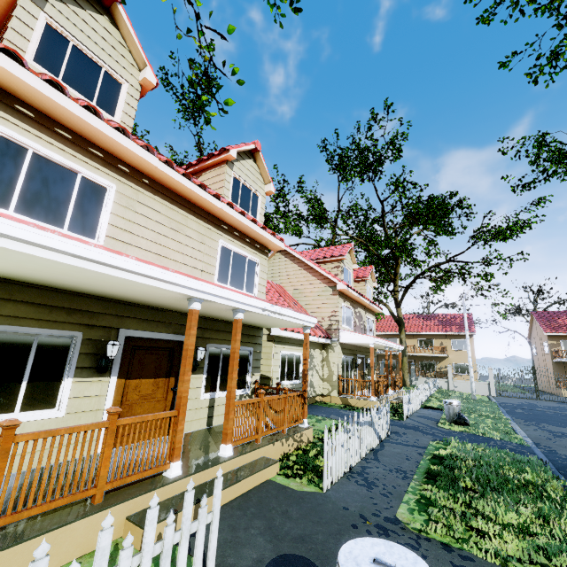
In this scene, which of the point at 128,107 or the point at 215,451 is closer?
the point at 215,451

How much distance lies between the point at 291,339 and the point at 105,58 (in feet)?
36.2

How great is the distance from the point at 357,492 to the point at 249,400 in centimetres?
263

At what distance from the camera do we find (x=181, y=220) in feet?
23.6

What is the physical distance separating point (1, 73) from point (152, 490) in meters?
6.43

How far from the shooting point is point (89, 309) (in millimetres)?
5219

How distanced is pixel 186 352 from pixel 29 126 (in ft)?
15.0

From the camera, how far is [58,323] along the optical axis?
482cm

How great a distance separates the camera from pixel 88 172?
17.7 feet

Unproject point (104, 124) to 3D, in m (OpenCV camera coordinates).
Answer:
(-3.33, -2.95, 5.26)

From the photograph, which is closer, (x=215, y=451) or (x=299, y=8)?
(x=215, y=451)

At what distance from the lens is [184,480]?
436 centimetres

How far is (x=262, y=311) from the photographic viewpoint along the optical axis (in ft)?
21.3

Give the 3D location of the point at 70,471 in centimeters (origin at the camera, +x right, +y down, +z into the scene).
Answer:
(-249, 220, 331)

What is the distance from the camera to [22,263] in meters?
3.41

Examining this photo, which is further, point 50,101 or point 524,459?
point 524,459

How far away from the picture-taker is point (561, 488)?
5.63m

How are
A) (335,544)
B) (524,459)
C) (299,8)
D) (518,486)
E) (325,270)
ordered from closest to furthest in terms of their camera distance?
(335,544) < (518,486) < (524,459) < (299,8) < (325,270)

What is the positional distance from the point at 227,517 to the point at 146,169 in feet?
21.9

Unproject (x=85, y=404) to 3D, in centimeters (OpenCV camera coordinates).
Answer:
(-352, 215, 505)

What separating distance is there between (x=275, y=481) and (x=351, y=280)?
14.3m

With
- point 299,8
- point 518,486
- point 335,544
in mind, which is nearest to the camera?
point 335,544

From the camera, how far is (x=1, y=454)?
2.82 m
